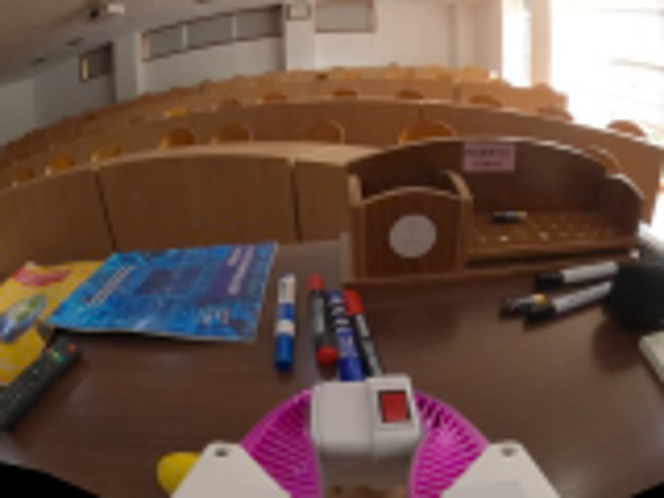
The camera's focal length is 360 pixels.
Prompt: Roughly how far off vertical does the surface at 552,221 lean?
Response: Around 85°.

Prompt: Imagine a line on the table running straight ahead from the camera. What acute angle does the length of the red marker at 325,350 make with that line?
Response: Around 5°.

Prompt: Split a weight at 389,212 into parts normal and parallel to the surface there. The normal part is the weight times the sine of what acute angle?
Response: Around 5°.

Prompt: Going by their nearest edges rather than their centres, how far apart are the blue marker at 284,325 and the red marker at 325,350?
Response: Around 1.4 cm.

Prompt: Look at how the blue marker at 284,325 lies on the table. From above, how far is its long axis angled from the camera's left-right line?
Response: Around 86°.

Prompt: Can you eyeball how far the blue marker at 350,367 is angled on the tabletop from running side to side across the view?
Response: Around 83°.

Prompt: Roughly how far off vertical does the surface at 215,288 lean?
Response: Around 87°.

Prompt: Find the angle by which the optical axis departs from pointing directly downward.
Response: Around 63°.

